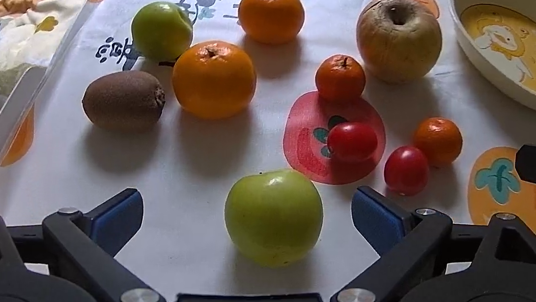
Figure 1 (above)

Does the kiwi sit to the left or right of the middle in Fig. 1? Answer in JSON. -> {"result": "left"}
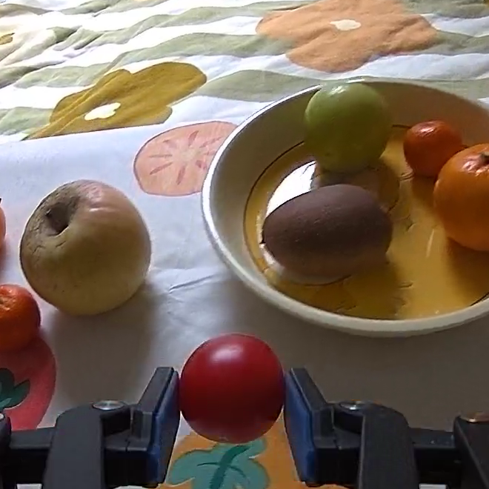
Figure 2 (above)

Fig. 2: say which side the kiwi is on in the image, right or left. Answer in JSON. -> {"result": "right"}
